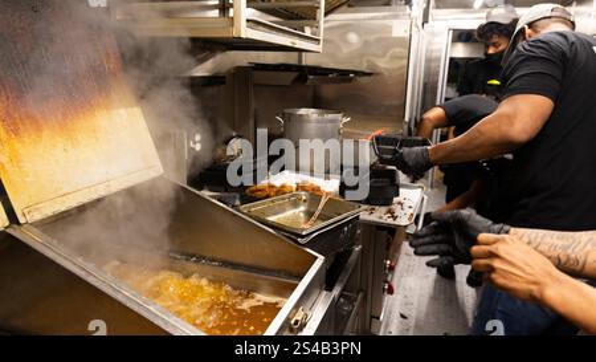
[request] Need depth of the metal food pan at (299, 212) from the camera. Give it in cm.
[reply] 168.1 cm.
